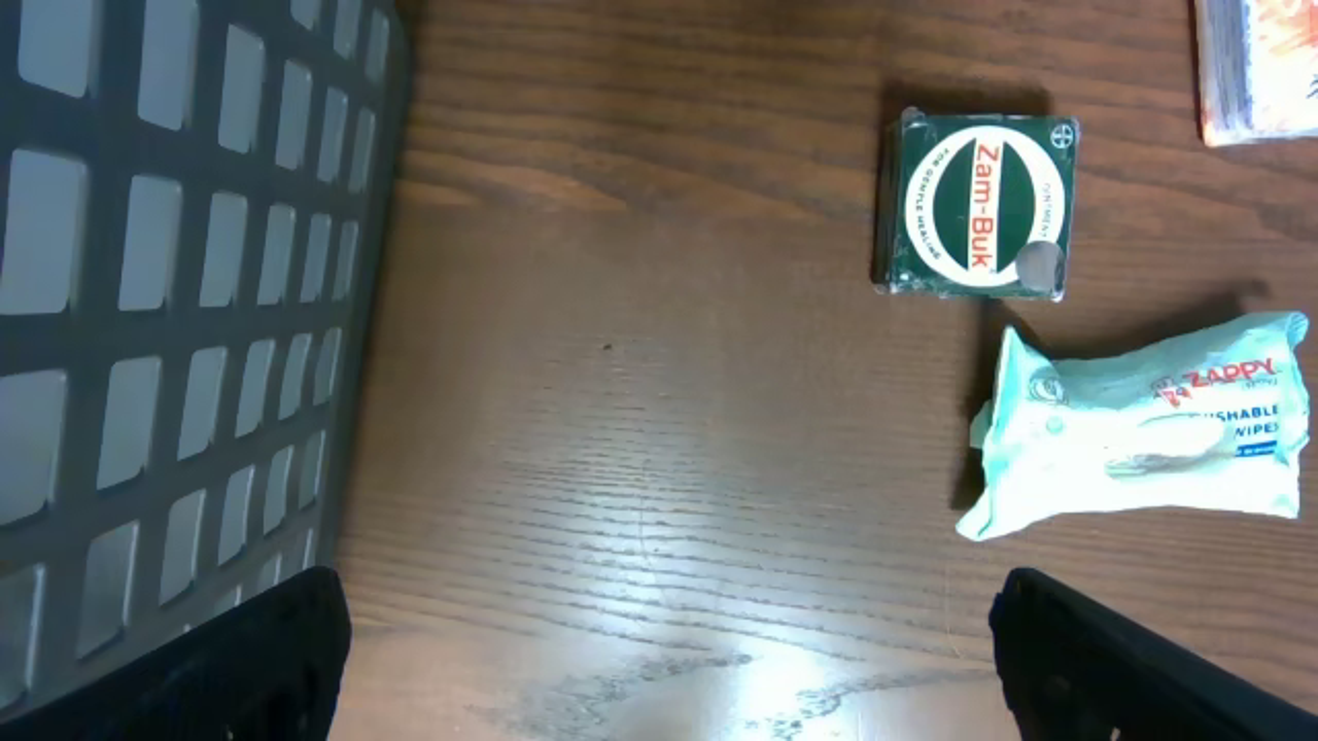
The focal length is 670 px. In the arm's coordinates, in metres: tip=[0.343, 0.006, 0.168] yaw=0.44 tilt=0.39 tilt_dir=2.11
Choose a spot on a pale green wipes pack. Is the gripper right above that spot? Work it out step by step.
Pale green wipes pack: pixel (1143, 420)
Spot straight below the gripper: (679, 424)
Error right in the image ≈ 0.157 m
Error up in the image ≈ 0.009 m
Image right, in the arm's axes = (cos(yaw), sin(yaw)) = (cos(0.44), sin(0.44)) = (0.905, 0.426)
Image up, in the arm's axes = (-sin(yaw), cos(yaw)) = (-0.426, 0.905)
Move = error right × image right + error up × image up = 0.157 × (0.905, 0.426) + 0.009 × (-0.426, 0.905) = (0.138, 0.075) m
Target = tip + move = (0.343, 0.006) + (0.138, 0.075) = (0.481, 0.081) m
Length of the move = √(0.138² + 0.075²) = 0.157 m
Lined up (within 0.02 m)? 0.157 ≥ 0.02, so no
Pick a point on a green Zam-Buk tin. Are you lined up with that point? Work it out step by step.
Green Zam-Buk tin: pixel (979, 202)
Spot straight below the gripper: (679, 424)
Error right in the image ≈ 0.104 m
Error up in the image ≈ 0.084 m
Image right, in the arm's axes = (cos(yaw), sin(yaw)) = (cos(0.44), sin(0.44)) = (0.905, 0.426)
Image up, in the arm's axes = (-sin(yaw), cos(yaw)) = (-0.426, 0.905)
Move = error right × image right + error up × image up = 0.104 × (0.905, 0.426) + 0.084 × (-0.426, 0.905) = (0.058, 0.120) m
Target = tip + move = (0.343, 0.006) + (0.058, 0.120) = (0.401, 0.126) m
Length of the move = √(0.058² + 0.120²) = 0.133 m
Lined up (within 0.02 m)? 0.133 ≥ 0.02, so no
